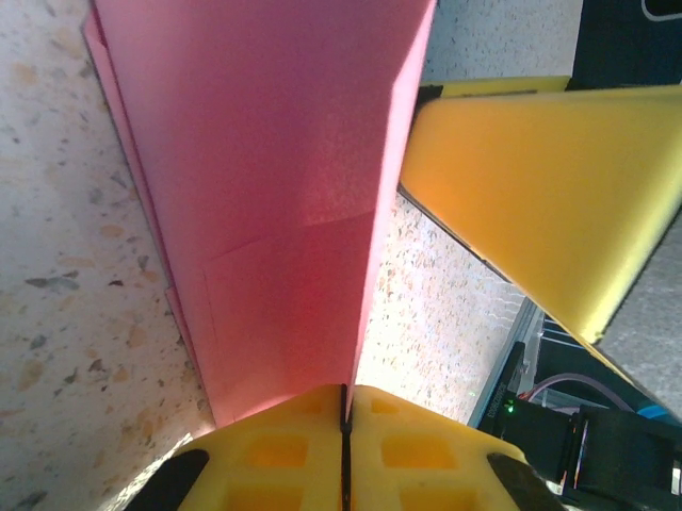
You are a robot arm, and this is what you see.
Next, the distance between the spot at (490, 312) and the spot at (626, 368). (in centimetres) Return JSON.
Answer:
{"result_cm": 27.5}
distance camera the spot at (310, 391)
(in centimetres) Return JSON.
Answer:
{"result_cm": 8.5}
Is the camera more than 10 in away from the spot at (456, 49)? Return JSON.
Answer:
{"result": false}
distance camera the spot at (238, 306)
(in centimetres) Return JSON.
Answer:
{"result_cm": 7.4}
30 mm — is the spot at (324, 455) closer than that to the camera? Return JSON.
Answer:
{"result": false}
